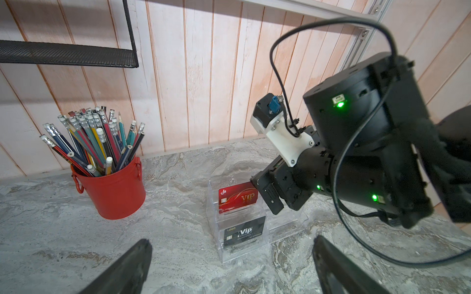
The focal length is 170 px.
How far does the camera sit from the red card at 239,195? Answer in a sentence.
The photo places the red card at 239,195 at a depth of 0.315 metres.
Measured only along the gripper's pointing direction, how far away from the fingertips is the black card at 249,230? Answer in a sentence.
Ignoring sideways offset, the black card at 249,230 is ahead of the fingertips along the approach axis by 0.154 metres.
Along the tool's pointing axis, how far past the tip is the red metal pencil cup? Answer in a sentence.
Along the gripper's pointing direction, the red metal pencil cup lies ahead of the fingertips by 0.165 metres.
How far must the arm move sideways so the gripper is aligned with the red card at 239,195? Answer in a sentence.
The off-center distance of the red card at 239,195 from the gripper centerline is 0.015 metres to the right.
Is the red metal pencil cup on the gripper's right or left side? Answer in a sentence.
In the photo, the red metal pencil cup is found to the left of the gripper.
Determine the left-right offset of the black card at 249,230 from the fingertips. Answer in a sentence.
Measured sideways from the fingers, the position of the black card at 249,230 is 0.034 metres to the right.
